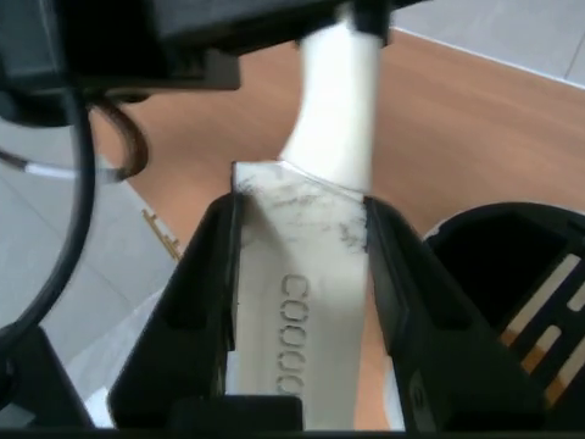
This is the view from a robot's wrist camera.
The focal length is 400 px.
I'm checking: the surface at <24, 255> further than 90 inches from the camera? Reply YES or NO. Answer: NO
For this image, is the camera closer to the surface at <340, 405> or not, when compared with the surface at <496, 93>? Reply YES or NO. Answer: YES
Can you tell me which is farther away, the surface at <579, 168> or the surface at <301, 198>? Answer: the surface at <579, 168>
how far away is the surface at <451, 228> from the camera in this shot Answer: around 10.5 inches
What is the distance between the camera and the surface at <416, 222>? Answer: around 20.9 inches
